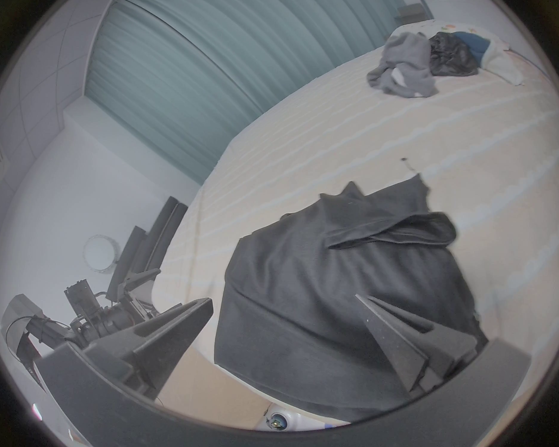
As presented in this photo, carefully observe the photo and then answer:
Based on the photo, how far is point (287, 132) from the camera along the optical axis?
47.8 cm

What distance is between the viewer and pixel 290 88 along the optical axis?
3.551ft

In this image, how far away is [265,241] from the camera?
0.23 m

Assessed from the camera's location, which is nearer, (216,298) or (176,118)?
(216,298)

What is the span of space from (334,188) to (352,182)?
0.03 m

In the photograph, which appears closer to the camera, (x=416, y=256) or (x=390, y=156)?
(x=416, y=256)

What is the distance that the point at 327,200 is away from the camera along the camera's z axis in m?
0.20

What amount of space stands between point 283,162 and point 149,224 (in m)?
2.52

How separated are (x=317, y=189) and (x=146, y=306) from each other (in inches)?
110.12

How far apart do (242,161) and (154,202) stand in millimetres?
2319

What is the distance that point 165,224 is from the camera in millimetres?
1861

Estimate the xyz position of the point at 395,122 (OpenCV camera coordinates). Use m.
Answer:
(0.205, -0.178, 0.203)

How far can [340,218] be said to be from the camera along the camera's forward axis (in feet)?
0.57

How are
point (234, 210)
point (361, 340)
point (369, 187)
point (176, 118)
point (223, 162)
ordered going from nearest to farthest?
point (361, 340) → point (369, 187) → point (234, 210) → point (223, 162) → point (176, 118)

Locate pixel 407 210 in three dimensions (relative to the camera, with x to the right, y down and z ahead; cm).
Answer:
(13.0, -1.3, 13.0)

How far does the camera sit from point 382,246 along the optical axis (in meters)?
0.13

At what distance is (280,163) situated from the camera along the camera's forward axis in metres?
0.38

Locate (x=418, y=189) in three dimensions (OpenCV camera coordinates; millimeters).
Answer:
(145, -35, 126)

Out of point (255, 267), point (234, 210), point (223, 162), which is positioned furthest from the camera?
point (223, 162)

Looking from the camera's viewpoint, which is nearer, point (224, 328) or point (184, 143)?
point (224, 328)

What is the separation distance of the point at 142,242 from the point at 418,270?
239.7cm

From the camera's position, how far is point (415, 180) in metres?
0.13

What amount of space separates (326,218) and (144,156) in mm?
2687
